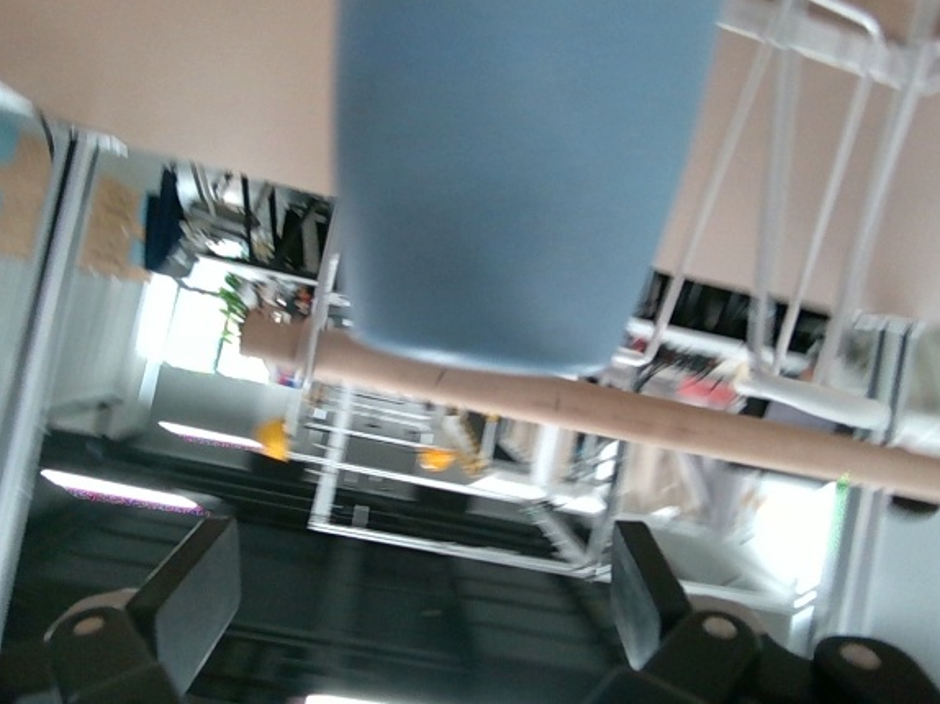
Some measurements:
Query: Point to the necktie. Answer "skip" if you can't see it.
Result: skip
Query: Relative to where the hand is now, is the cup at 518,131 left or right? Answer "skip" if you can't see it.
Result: Right
